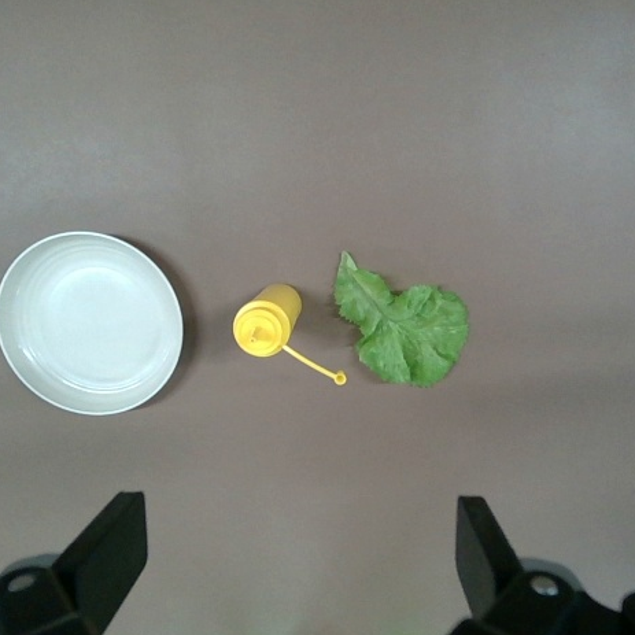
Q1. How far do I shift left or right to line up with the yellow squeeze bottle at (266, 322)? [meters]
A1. 0.046 m left

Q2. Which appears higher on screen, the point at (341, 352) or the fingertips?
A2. The point at (341, 352)

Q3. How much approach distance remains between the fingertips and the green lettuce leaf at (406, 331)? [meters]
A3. 0.402 m

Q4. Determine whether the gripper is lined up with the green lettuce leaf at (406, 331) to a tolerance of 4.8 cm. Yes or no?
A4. No

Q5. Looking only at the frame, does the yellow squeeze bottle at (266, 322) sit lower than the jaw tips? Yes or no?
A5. No

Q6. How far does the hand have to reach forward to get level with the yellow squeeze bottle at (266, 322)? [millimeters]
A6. 267 mm

